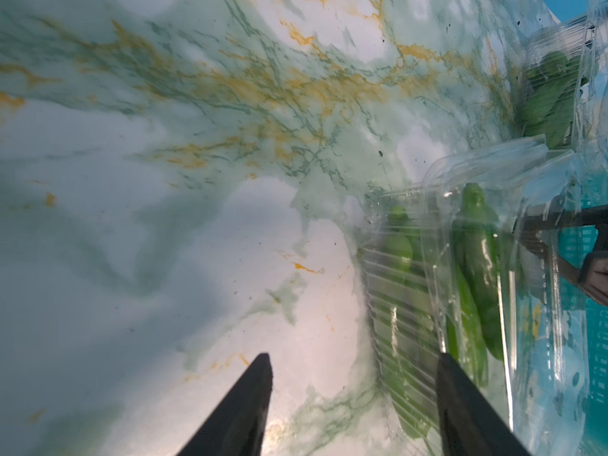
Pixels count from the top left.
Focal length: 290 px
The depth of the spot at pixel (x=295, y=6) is 12.7 cm.
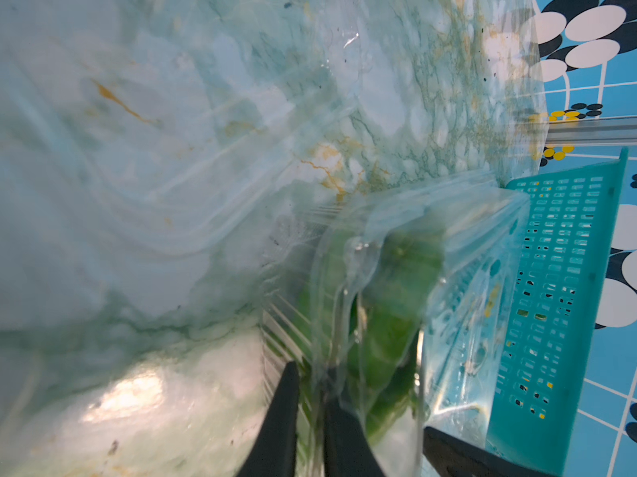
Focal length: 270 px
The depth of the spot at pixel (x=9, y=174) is 5.9 cm.
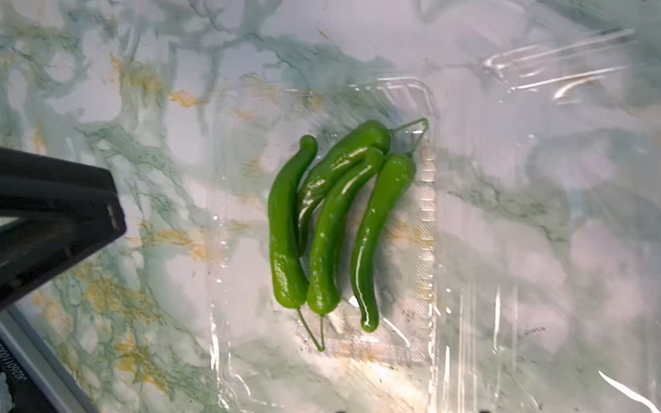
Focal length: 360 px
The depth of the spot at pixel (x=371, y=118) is 23.0 cm.
